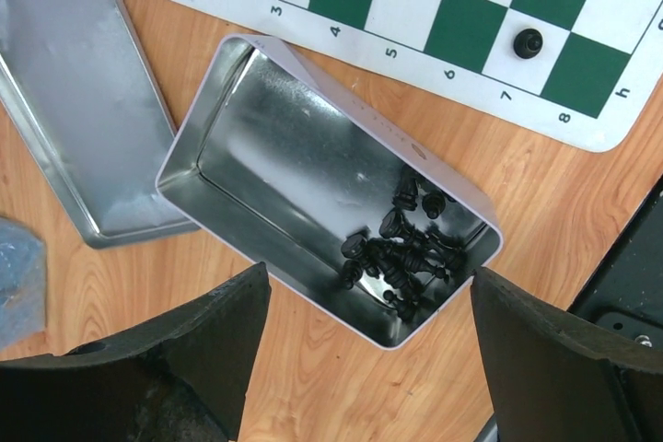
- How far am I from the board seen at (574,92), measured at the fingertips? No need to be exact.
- 17 centimeters, roughly.
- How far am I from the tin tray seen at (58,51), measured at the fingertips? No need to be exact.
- 28 centimeters, roughly.
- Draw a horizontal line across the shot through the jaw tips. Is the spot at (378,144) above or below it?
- The spot at (378,144) appears above the jaw tips in the shot.
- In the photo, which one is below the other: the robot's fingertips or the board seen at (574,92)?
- The robot's fingertips appear below the board seen at (574,92) in the photo.
